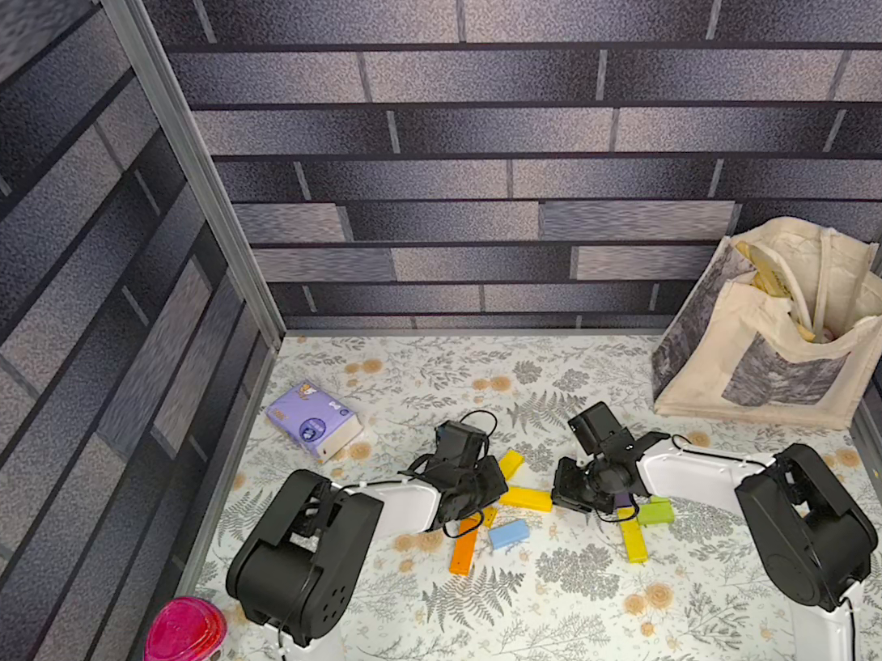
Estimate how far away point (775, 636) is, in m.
0.85
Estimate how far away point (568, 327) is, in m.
1.27
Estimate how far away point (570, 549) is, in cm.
93.2
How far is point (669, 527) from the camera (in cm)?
96.0
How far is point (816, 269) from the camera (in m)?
1.04
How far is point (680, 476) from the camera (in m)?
0.67
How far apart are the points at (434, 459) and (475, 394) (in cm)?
35.0
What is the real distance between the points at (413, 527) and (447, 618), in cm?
25.7
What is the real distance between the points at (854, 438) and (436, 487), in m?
0.80
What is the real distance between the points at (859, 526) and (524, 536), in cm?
51.6
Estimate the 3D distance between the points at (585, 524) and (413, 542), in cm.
28.1
